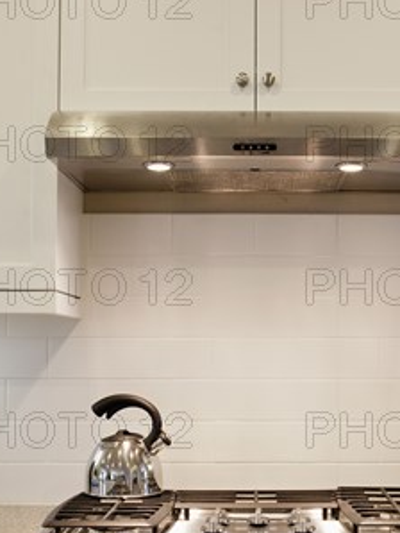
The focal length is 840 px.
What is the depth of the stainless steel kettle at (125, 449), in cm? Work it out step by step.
Endpoints: (128, 394), (128, 497)
Real span ≈ 25.9 cm
Span in pixels = 497 − 394 = 103 px
Depth = focal length × real span ÷ span in pixels = 840 × 25.9 ÷ 103 = 211.2 cm
